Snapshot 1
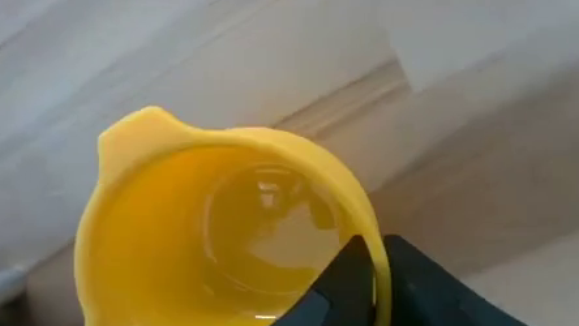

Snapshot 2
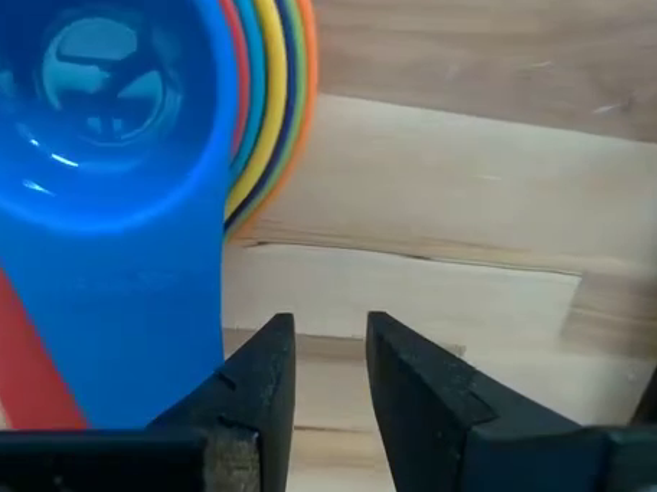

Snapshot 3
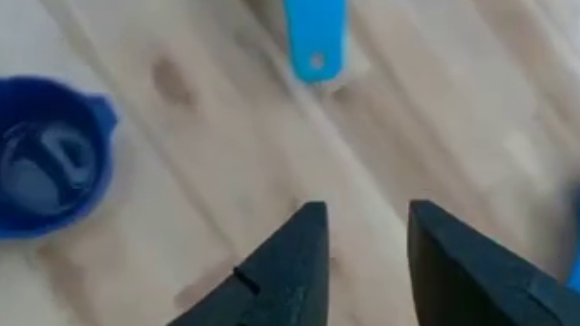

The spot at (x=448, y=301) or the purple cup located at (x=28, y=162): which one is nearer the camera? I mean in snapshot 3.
spot at (x=448, y=301)
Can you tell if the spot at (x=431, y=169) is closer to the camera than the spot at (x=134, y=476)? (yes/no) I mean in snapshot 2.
No.
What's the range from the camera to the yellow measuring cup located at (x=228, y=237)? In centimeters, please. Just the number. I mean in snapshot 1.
13.2
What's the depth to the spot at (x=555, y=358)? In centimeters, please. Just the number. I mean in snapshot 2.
20.6
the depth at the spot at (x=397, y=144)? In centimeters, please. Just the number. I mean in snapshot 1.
11.9
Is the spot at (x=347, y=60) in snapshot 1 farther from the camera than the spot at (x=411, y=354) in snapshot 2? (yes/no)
Yes.
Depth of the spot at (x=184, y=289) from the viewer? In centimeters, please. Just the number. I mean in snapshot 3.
31.2
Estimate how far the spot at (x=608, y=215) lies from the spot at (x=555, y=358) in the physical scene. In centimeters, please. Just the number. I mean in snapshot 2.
6.4
